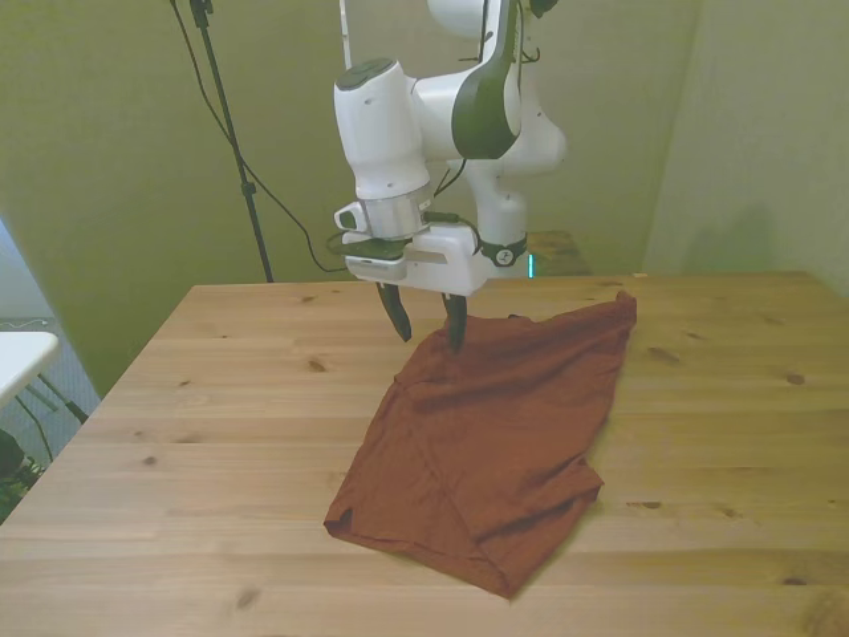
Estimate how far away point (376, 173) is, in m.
0.56
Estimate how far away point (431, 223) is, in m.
0.60
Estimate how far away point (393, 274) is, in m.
0.67
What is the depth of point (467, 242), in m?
0.58
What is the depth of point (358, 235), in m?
0.65
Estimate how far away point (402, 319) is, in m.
0.73
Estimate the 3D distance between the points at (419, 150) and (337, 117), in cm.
9.4
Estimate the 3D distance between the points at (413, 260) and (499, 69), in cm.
22.9
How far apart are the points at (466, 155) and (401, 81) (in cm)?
11.3
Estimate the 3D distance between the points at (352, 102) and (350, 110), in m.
0.008
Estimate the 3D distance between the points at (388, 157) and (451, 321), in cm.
21.7
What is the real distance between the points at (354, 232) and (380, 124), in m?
0.16
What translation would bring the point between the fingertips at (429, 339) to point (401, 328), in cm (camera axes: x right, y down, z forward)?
-3.9, -1.4, 1.1
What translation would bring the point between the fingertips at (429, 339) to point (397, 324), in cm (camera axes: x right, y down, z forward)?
-4.4, -2.0, 0.6
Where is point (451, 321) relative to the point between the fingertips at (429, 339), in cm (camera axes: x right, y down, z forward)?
2.8, -2.4, -6.5
